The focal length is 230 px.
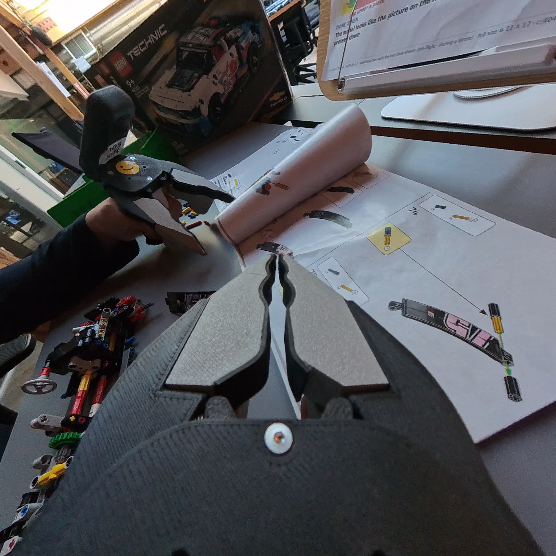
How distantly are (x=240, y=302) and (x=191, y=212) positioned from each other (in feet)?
1.268

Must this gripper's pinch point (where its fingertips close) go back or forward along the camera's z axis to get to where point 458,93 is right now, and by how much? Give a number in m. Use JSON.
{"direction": "forward", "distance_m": 0.130}

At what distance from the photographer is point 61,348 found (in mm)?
232

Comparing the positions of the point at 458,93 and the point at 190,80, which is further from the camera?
the point at 190,80

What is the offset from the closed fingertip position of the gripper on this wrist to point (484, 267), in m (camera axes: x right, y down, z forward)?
(0.137, 0.007, 0.001)

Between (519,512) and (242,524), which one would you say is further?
(519,512)

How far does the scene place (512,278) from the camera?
14.3 centimetres

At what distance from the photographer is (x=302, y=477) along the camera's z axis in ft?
0.145

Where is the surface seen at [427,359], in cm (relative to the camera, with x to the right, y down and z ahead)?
(8.8, 4.8, 13.7)

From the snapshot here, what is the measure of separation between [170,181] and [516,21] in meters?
0.360

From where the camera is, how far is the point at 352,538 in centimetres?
3.8

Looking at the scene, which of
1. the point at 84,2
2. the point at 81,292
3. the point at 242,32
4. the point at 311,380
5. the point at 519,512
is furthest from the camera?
the point at 84,2

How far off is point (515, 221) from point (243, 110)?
67.3cm

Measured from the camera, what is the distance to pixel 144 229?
1.085 feet

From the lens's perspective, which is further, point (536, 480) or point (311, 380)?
point (536, 480)

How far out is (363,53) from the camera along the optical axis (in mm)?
255

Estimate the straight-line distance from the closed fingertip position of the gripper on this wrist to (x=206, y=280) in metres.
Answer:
0.158

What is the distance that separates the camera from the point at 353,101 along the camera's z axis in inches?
16.90

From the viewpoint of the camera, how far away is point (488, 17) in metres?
0.172

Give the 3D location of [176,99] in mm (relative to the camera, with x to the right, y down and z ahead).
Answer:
(-269, -474, 619)

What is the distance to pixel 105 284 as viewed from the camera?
412 millimetres

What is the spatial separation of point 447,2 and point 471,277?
0.227m

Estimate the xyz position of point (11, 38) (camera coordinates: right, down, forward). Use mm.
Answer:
(-3746, -3359, 3278)

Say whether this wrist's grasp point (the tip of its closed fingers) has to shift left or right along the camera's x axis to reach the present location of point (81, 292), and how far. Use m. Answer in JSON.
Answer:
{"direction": "left", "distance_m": 0.343}

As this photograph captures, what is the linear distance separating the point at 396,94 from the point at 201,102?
571mm

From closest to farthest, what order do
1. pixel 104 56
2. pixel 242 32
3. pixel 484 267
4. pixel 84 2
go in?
pixel 484 267 → pixel 242 32 → pixel 104 56 → pixel 84 2

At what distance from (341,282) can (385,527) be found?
164 mm
